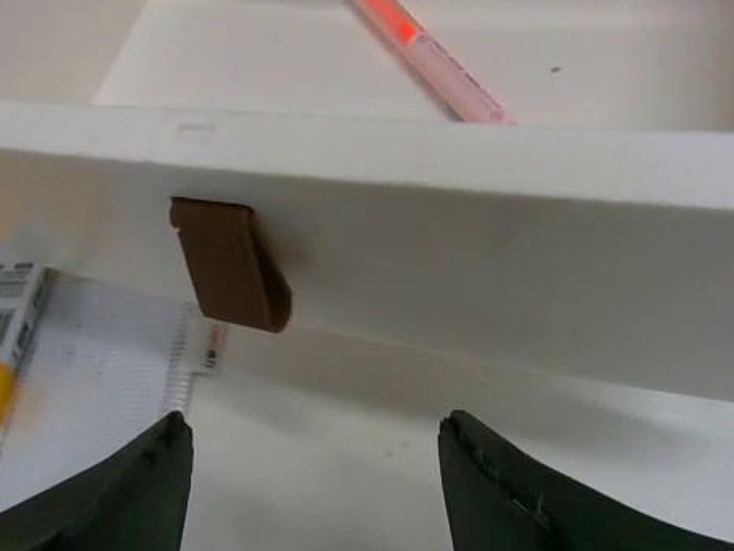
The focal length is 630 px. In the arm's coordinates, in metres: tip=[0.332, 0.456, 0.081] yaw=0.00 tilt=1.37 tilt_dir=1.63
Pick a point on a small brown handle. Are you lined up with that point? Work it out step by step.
Small brown handle: at (242, 288)
Where the gripper would land if lowered vertically: (386, 511)
Gap right in the image ≈ -0.009 m
Gap up in the image ≈ 0.025 m
Image right, in the arm's axes = (cos(yaw), sin(yaw)) = (cos(0.00), sin(0.00)) = (1.000, 0.000)
Image up, in the arm's axes = (-sin(yaw), cos(yaw)) = (0.000, 1.000)
Move = gap right × image right + gap up × image up = -0.009 × (1.000, 0.000) + 0.025 × (0.000, 1.000) = (-0.009, 0.025) m
Goal = tip + move = (0.332, 0.456) + (-0.009, 0.025) = (0.323, 0.481) m
Length of the move = √((-0.009)² + 0.025²) = 0.027 m
Lined up (within 0.02 m)? 0.027 ≥ 0.02, so no
